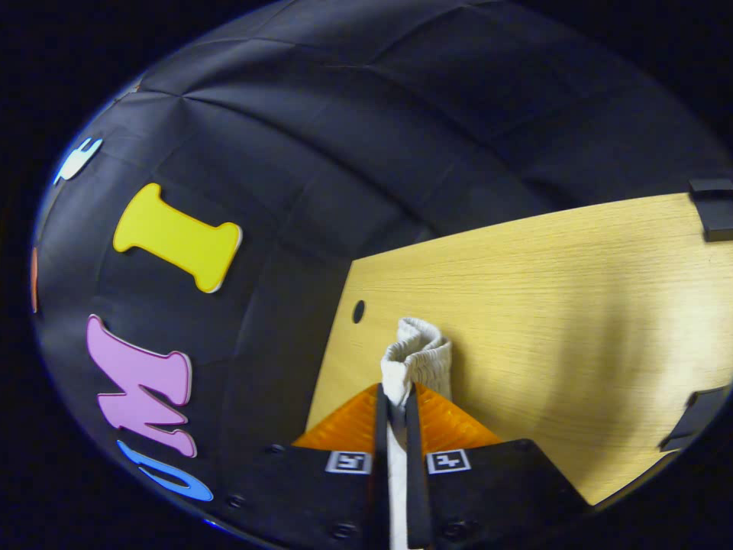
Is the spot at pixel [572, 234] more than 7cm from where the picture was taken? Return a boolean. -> true
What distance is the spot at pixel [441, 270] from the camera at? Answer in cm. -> The spot at pixel [441, 270] is at a depth of 36.3cm.
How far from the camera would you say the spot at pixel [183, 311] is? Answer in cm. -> Looking through the camera, the spot at pixel [183, 311] is about 39.2cm away.
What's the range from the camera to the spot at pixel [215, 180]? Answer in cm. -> The distance from the camera to the spot at pixel [215, 180] is 42.9cm.
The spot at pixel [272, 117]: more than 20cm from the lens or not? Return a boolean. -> true
